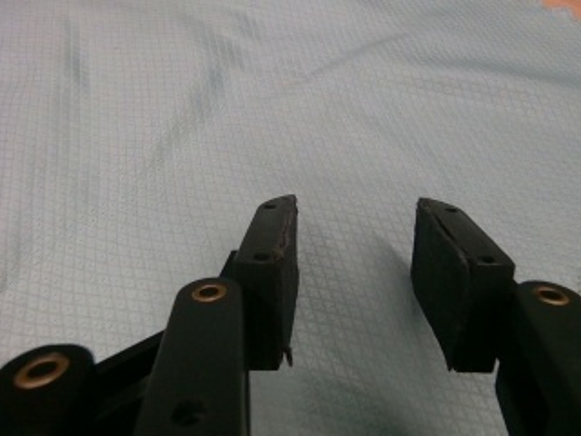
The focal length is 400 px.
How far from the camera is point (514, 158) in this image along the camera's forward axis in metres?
0.129

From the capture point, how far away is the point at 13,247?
0.118m

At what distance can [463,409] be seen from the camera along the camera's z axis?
0.092 m

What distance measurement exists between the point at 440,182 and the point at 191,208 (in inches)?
3.12

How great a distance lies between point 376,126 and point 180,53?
83mm

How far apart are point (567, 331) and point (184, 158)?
0.114 metres

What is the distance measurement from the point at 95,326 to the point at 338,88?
11.0 centimetres

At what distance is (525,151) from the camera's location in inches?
5.13

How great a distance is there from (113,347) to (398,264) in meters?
0.078

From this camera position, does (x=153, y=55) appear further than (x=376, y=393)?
Yes

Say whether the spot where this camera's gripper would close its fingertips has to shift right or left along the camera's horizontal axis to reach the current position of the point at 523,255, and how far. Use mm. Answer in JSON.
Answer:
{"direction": "right", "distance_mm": 51}

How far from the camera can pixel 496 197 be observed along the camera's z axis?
0.122 m

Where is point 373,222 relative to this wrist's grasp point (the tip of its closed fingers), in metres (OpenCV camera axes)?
(0.007, -0.007, 0.007)

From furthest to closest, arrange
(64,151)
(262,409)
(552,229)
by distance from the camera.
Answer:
(64,151), (552,229), (262,409)

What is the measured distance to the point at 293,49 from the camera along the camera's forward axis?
0.159 metres

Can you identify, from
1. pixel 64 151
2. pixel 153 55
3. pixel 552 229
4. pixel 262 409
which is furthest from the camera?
pixel 153 55

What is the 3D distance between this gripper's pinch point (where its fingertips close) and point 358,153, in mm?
37

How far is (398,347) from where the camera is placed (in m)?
0.100

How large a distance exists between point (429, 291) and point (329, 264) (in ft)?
0.109

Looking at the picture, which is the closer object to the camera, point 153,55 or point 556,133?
point 556,133

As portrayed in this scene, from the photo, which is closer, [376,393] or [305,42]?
[376,393]

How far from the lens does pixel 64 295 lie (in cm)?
11.1

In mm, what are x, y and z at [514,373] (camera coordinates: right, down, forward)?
(38, 26, 63)

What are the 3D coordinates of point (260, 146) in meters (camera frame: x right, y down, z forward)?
(-0.010, -0.024, 0.134)

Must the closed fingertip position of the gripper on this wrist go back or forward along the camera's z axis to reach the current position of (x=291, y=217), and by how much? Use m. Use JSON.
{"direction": "back", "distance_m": 0.020}

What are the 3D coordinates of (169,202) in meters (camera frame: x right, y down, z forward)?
(-0.037, -0.005, 0.124)

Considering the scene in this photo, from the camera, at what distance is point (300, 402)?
95 mm
